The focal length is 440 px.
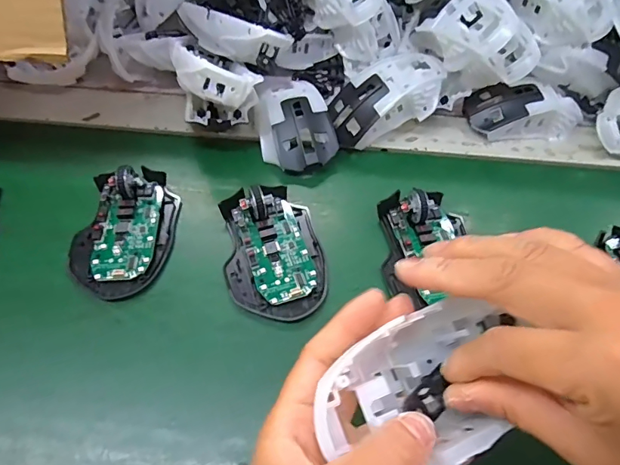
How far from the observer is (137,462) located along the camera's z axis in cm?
25.6

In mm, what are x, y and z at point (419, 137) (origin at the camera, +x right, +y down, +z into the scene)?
(102, -89, 413)

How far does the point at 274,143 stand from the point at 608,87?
316 mm

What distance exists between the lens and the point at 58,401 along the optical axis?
27.8 centimetres

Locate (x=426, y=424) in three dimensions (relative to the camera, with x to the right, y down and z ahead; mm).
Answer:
(45, 75, 171)

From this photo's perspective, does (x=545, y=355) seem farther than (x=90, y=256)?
No

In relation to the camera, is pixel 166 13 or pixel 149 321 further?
pixel 166 13

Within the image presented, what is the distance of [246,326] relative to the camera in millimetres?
302

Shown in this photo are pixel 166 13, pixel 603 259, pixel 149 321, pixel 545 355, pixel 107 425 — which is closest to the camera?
pixel 545 355

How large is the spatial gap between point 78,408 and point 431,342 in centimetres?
22.0

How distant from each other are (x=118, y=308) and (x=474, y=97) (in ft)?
1.174

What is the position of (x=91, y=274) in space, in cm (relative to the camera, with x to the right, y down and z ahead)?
(-15.8, 3.0, 31.8)

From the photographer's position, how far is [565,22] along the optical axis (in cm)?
37.2

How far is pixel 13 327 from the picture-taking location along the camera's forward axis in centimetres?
30.4

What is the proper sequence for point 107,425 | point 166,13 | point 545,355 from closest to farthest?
point 545,355 < point 107,425 < point 166,13

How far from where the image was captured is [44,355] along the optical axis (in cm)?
29.4

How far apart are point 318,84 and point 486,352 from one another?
0.334 meters

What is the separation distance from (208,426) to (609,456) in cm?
20.6

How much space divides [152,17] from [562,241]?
0.419 m

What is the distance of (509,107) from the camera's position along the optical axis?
0.396m

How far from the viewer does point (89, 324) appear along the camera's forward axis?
306 mm

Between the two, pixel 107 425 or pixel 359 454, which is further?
pixel 107 425

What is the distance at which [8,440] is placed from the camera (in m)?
0.271
